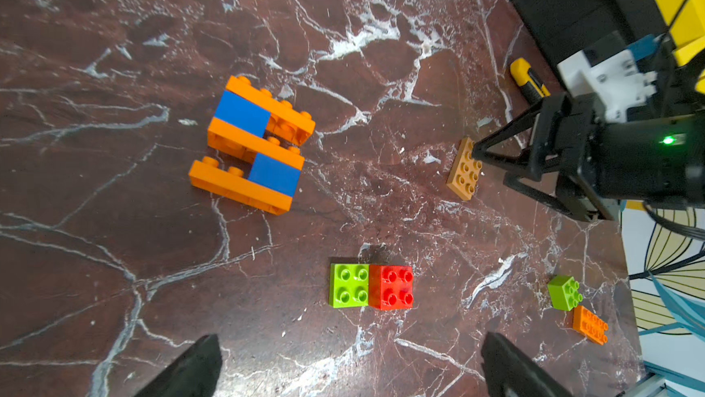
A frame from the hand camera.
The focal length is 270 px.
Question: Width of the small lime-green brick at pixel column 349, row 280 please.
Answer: 33 mm

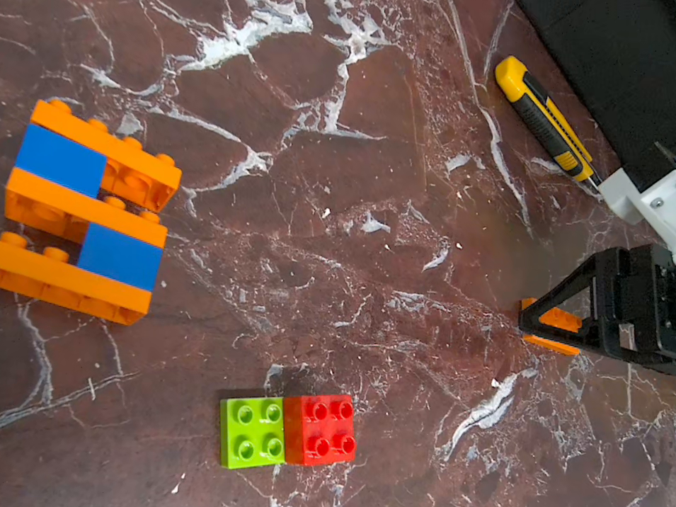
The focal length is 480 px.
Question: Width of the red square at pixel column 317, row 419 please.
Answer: 36 mm

